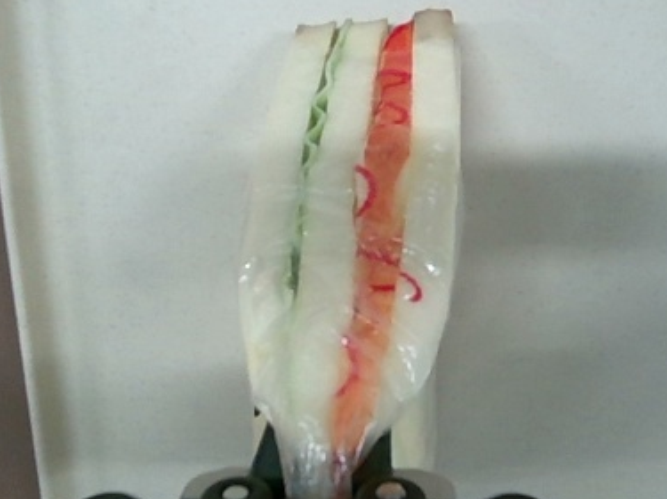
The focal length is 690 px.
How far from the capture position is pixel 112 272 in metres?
0.233

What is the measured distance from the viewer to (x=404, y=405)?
0.126m

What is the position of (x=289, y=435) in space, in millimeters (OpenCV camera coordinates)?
(-8, 33, 126)

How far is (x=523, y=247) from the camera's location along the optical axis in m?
0.217

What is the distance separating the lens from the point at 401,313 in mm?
133

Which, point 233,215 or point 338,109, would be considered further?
point 233,215

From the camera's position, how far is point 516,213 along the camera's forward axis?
0.215m

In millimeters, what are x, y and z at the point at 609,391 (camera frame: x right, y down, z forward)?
(93, 48, 227)

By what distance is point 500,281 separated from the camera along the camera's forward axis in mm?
221

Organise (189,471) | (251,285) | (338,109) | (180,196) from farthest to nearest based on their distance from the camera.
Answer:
(189,471)
(180,196)
(338,109)
(251,285)

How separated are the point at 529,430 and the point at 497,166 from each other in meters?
0.092

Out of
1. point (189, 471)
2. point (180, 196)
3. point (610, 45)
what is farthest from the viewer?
point (189, 471)

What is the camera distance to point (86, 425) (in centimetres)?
24.9

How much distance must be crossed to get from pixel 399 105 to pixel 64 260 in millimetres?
131

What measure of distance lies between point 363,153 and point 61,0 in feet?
0.389

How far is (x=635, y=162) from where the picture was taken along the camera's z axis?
20.7 centimetres

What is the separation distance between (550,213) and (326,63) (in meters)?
0.087

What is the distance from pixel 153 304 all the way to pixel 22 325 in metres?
0.042

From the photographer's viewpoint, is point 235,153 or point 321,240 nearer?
point 321,240

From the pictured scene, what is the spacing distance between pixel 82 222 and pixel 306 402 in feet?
0.439

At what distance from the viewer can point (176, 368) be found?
0.788 ft

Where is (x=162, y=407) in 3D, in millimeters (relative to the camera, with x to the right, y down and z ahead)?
(-58, 54, 245)

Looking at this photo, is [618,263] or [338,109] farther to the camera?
[618,263]
